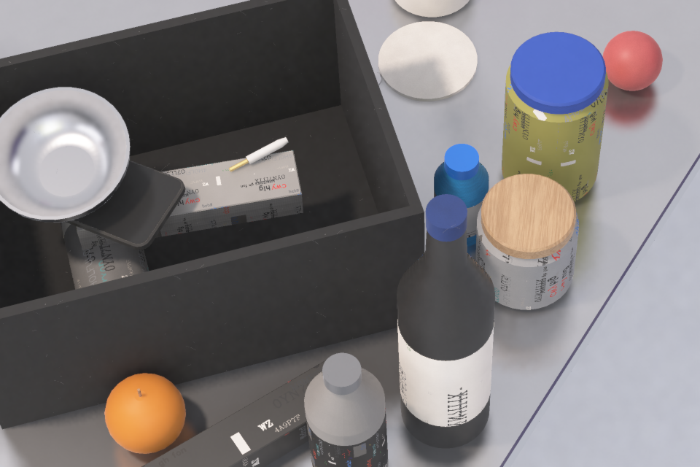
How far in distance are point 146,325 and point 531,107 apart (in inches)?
14.84

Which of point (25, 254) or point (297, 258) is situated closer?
point (297, 258)

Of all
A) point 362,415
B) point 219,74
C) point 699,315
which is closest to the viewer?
point 362,415

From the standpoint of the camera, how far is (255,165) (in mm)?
1581

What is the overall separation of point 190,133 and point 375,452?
40.4 centimetres

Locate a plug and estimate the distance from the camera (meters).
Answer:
(261,153), 1.576 meters

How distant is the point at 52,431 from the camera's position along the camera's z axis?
156.4 centimetres

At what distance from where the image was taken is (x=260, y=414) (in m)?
1.526

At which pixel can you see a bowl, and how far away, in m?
[61,154], 1.569 m

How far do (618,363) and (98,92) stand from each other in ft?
3.375

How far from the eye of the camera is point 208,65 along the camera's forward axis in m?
1.641

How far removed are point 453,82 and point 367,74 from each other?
8.64 inches

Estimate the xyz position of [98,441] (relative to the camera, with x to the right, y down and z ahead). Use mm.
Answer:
(-215, 178, 1557)

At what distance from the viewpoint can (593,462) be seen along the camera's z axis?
234.5 cm

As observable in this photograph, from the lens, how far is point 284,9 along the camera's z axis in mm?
1607

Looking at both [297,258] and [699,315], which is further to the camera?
[699,315]

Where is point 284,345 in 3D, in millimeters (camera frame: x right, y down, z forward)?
(-57, 97, 1580)

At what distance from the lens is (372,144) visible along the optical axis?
62.97 inches

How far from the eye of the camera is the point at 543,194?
61.52 inches
